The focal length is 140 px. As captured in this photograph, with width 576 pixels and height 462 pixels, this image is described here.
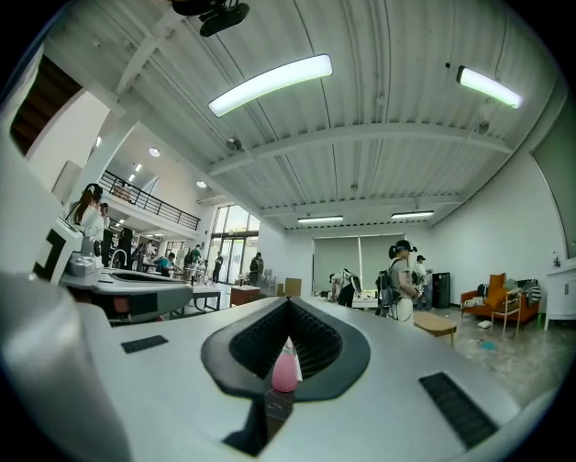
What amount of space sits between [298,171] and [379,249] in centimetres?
416.2

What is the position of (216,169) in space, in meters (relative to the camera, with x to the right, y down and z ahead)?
(-1.213, -1.044, 2.092)

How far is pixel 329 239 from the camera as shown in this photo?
5.12 meters

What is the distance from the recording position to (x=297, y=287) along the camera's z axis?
15.972 feet

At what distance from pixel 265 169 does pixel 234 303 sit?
2809 mm

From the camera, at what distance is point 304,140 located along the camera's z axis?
1.56m

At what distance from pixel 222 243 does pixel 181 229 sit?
8.116 feet

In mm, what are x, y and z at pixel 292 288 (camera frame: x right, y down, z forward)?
(148, 2146, 4904)

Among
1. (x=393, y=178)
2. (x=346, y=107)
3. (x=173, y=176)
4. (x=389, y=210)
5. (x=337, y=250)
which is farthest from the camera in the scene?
(x=173, y=176)

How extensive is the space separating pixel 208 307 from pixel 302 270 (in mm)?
3490

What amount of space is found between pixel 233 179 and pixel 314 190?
1.74 meters

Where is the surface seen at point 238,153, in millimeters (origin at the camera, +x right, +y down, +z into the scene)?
(-784, -1223, 1963)

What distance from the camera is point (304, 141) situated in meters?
1.55

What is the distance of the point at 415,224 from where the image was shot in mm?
4019

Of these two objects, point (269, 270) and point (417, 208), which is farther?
point (269, 270)

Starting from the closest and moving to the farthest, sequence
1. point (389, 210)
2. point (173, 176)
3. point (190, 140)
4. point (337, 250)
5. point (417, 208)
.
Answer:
point (190, 140) → point (417, 208) → point (389, 210) → point (337, 250) → point (173, 176)

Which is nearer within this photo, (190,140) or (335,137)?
(335,137)

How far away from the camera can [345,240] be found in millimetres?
4941

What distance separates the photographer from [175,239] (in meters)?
6.46

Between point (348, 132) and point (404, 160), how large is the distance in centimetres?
125.4

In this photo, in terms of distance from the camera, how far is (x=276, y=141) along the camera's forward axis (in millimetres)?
1733

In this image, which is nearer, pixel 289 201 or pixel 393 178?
pixel 393 178

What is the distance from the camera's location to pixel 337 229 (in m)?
4.94
